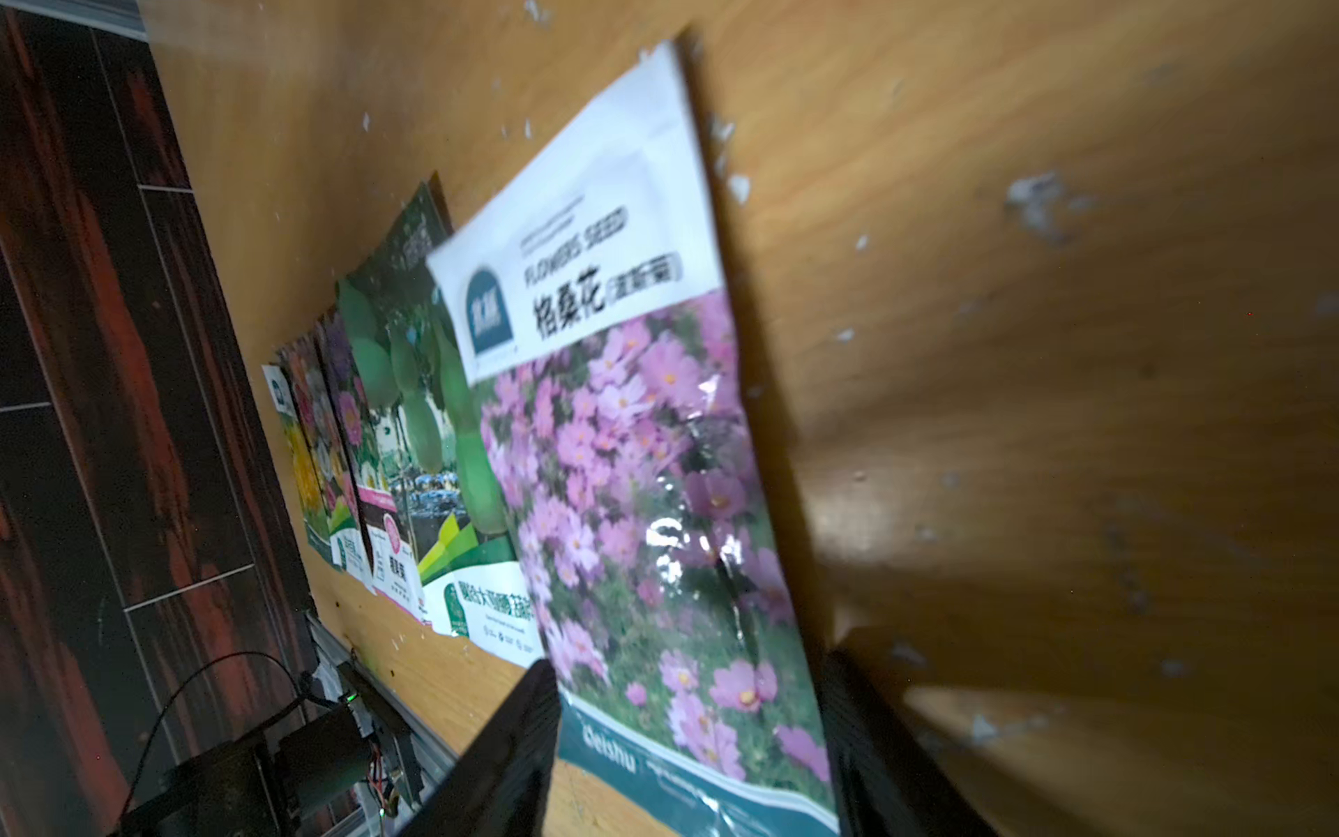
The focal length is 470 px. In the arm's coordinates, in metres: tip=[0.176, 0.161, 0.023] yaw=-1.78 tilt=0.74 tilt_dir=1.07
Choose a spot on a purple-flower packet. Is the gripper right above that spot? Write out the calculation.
Purple-flower packet: at (637, 450)
Going straight down, the gripper lands at: (715, 648)
Gap right in the picture ≈ -0.022 m
Gap up in the picture ≈ 0.038 m
Picture right, in the arm's axes = (cos(yaw), sin(yaw)) = (cos(-1.78), sin(-1.78)) = (-0.208, -0.978)
Picture up, in the arm's axes = (-sin(yaw), cos(yaw)) = (0.978, -0.208)
Move = gap right · picture right + gap up · picture up = -0.022 · (-0.208, -0.978) + 0.038 · (0.978, -0.208) = (0.042, 0.014) m
Target = tip + move = (0.176, 0.161) + (0.042, 0.014) = (0.218, 0.175) m
Length of the move = √(0.042² + 0.014²) = 0.044 m
Lined up (within 0.02 m)? 0.044 ≥ 0.02, so no
